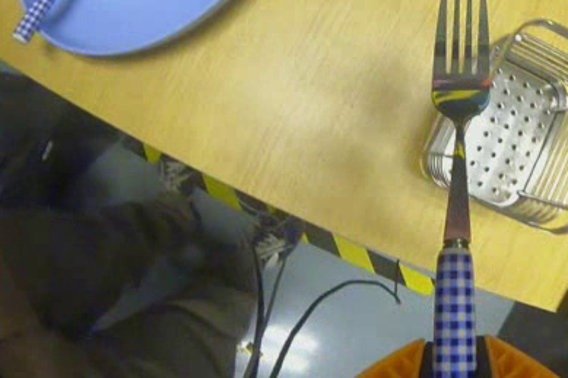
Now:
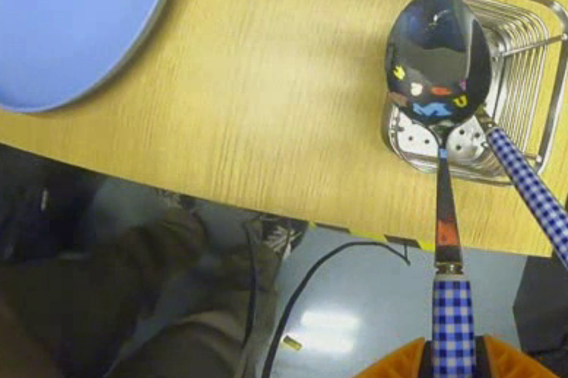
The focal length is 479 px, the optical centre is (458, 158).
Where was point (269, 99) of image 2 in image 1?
[319, 102]
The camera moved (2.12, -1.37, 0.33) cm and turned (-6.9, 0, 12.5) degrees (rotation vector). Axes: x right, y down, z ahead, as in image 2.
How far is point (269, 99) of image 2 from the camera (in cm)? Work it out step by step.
Match in image 1: (319, 102)
Lens distortion: too large to triangulate
Depth ~ 29.6 cm
